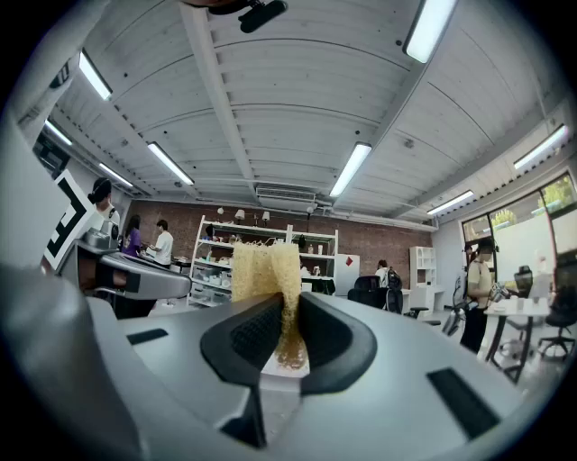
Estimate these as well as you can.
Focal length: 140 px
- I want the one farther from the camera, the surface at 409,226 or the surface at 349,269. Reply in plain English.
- The surface at 409,226 is deeper.
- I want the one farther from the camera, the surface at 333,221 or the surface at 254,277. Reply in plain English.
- The surface at 333,221 is deeper.
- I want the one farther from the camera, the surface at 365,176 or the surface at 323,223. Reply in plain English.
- The surface at 323,223 is deeper.
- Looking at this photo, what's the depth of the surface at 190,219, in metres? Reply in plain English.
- That's 3.26 meters.
